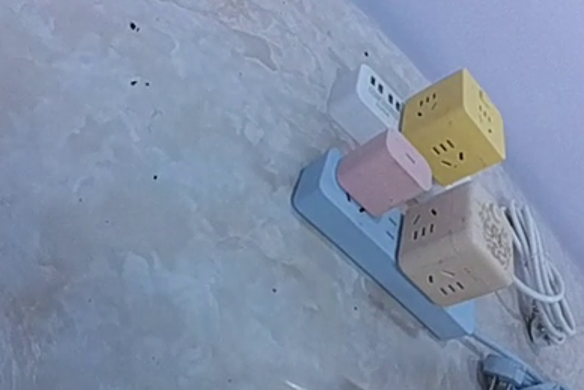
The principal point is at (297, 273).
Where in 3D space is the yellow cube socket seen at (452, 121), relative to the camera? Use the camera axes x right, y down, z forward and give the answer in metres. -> (0.110, -0.108, 0.359)
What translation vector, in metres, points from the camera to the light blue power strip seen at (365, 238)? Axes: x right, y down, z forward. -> (0.042, -0.022, 0.329)
